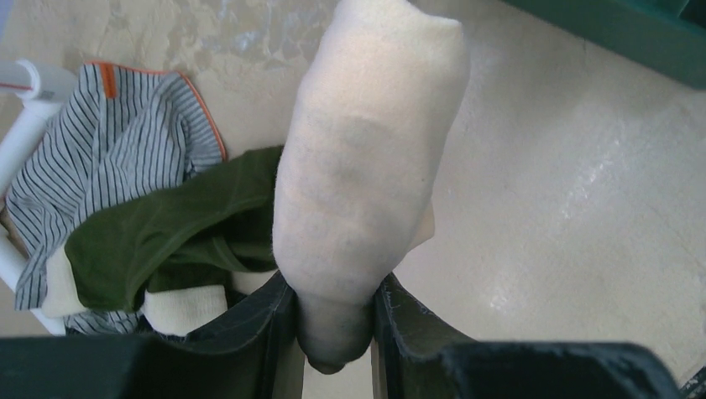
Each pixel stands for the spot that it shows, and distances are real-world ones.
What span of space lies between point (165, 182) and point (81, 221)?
0.311ft

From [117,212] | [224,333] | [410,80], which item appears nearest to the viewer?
[224,333]

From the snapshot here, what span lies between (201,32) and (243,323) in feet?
1.075

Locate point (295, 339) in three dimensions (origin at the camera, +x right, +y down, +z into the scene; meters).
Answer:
(-0.016, 0.040, 0.104)

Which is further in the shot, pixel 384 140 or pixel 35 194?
pixel 35 194

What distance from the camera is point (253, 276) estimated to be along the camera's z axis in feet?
1.149

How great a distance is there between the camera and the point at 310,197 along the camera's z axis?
100mm

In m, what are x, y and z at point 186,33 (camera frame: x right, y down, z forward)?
(-0.152, -0.152, 0.331)

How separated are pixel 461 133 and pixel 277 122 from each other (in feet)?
0.522

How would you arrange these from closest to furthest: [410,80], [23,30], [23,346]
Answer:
1. [23,346]
2. [410,80]
3. [23,30]

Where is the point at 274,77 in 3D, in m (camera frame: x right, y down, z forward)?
(-0.069, -0.107, 0.319)

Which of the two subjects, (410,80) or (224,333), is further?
(410,80)

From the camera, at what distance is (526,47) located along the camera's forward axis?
10.74 inches

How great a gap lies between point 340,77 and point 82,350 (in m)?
0.080

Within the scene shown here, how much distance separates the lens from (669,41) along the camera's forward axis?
0.201 m

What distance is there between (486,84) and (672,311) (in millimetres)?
231

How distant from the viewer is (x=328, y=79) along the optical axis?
0.096 m

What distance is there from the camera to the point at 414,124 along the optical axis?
0.098 m

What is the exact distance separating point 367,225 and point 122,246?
29.3cm

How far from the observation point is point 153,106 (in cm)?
31.2

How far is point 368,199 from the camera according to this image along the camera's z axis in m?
0.100

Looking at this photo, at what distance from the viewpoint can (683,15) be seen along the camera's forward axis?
24.2cm
